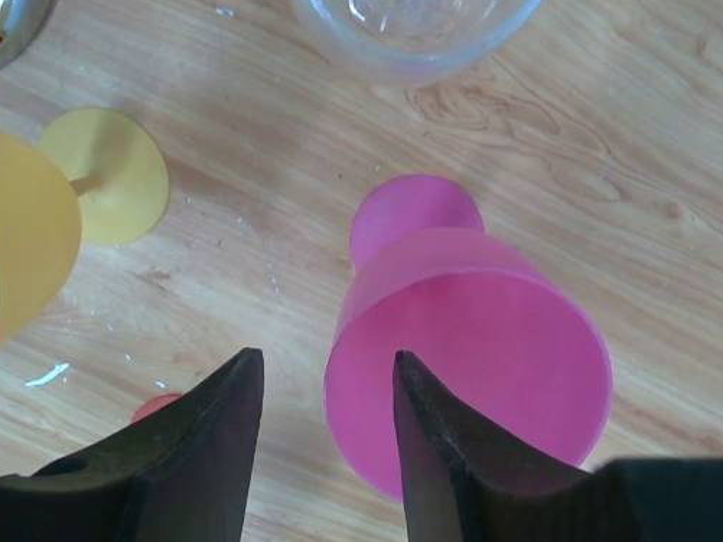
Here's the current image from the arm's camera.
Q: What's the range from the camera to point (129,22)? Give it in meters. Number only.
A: 0.281
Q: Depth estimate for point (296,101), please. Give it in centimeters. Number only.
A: 29.3
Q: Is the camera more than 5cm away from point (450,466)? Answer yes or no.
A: yes
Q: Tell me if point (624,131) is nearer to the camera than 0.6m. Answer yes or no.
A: yes
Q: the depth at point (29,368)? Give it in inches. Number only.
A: 13.5
